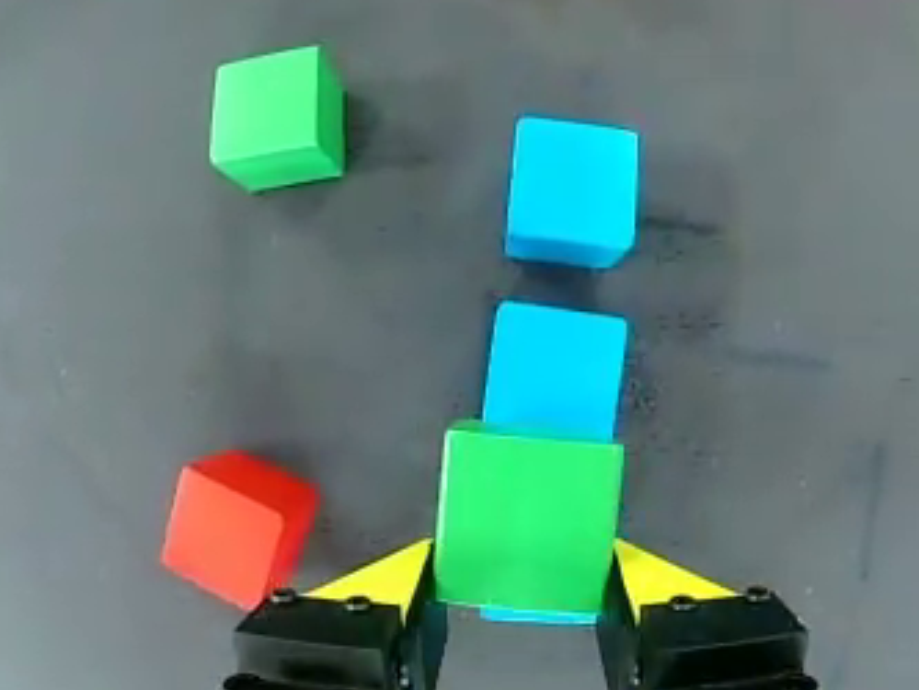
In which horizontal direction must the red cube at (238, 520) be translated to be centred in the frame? Right.
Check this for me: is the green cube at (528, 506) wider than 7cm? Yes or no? No.
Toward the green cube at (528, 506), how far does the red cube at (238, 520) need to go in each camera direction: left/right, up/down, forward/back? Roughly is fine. Right by 7cm; up by 2cm; back by 3cm.
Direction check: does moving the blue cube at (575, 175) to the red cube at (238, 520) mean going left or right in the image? Left.
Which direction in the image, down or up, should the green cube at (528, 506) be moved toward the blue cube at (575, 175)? Up.
